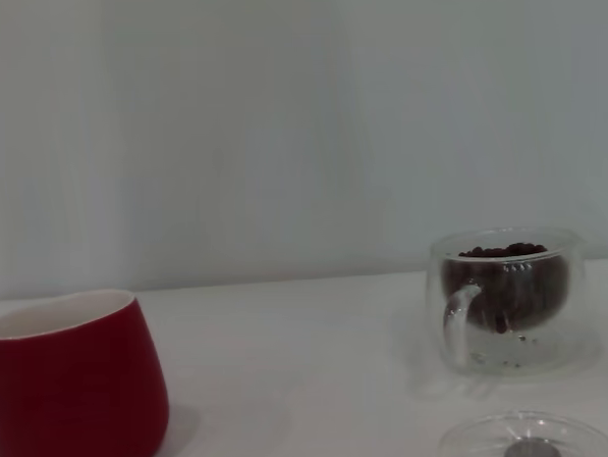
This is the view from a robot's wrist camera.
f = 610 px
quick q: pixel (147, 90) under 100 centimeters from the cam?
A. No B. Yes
B
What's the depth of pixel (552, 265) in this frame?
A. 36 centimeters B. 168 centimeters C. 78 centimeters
A
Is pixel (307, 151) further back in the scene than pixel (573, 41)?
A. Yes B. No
A
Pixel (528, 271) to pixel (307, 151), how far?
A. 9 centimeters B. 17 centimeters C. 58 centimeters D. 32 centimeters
D
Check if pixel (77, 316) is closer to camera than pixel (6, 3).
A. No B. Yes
B
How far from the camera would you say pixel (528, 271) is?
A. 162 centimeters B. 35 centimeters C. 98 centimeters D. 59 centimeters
B
